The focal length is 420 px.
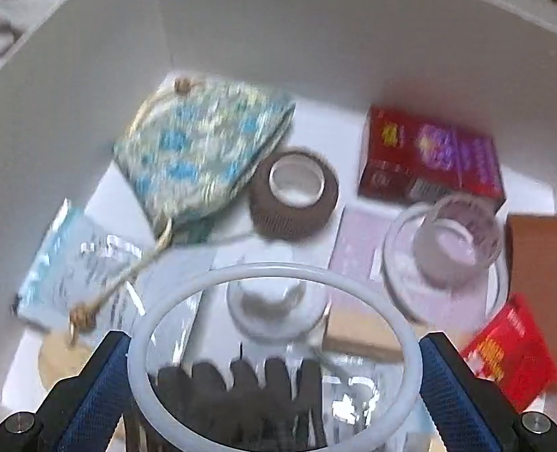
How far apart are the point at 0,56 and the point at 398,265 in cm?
35.5

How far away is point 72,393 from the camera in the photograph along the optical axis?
0.263 ft

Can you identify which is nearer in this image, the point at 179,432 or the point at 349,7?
the point at 179,432

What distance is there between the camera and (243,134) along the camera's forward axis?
0.759ft

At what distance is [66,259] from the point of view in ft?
0.622

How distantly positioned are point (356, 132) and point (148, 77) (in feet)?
0.466

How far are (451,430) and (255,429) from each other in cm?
7.0

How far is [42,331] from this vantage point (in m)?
0.195

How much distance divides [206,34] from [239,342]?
188 mm

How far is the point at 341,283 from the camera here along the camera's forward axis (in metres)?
0.125

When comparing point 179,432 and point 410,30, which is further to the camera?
point 410,30

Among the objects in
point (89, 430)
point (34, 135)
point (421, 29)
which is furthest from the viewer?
point (421, 29)

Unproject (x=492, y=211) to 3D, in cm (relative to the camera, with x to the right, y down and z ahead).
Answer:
(11.7, -0.8, 20.6)

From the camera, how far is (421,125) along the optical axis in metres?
0.240

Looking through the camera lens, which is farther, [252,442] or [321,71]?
[321,71]

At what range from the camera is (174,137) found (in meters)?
0.244

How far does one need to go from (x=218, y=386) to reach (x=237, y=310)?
0.062 metres

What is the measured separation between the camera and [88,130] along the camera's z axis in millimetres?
211

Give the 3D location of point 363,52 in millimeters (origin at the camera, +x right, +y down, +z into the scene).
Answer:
(50, -101, 224)

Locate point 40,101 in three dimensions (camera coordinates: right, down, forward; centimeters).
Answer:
(-11.1, -5.8, 16.4)

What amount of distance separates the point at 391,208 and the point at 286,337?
0.325 ft

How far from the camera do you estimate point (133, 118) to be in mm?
255

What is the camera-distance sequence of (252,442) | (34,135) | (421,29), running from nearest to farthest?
(252,442) → (34,135) → (421,29)
